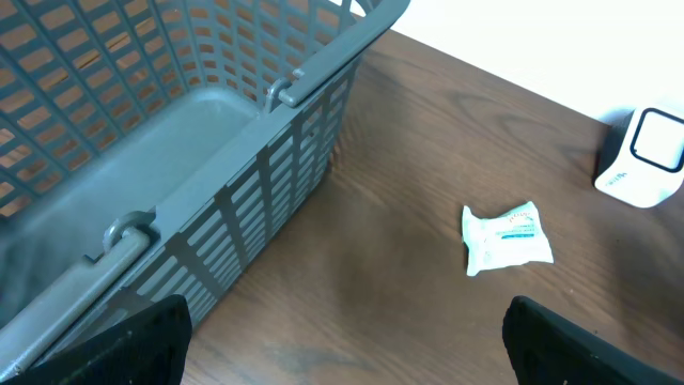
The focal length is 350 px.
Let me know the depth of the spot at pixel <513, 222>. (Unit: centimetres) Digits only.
43.6
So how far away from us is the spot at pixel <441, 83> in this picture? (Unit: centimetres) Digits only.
59.5
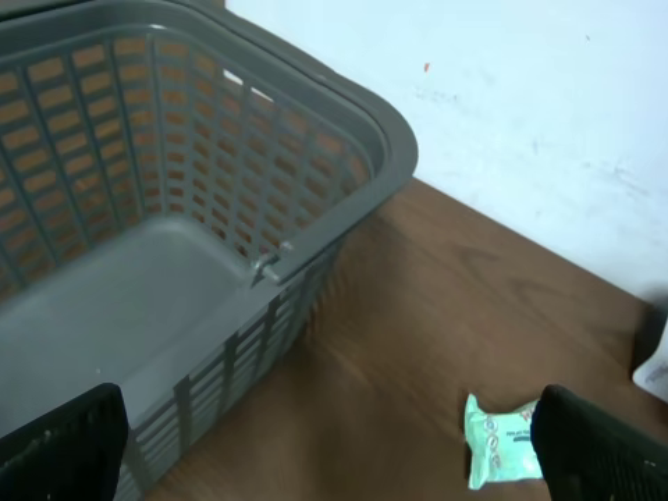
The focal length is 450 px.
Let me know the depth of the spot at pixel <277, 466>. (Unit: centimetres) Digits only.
41.6
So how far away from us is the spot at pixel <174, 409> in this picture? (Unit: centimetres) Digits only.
25.3
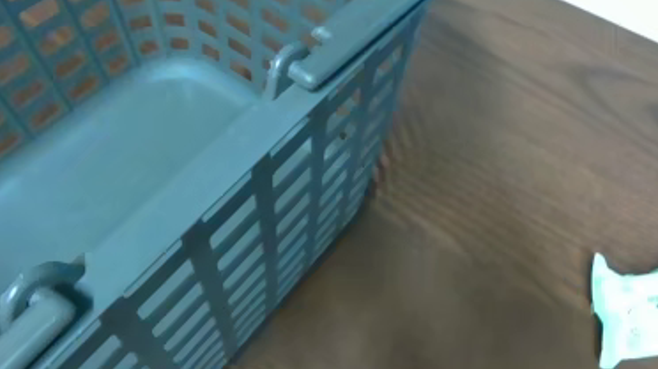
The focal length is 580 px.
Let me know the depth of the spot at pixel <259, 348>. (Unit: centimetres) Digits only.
41.7
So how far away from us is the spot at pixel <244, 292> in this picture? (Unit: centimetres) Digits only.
31.1
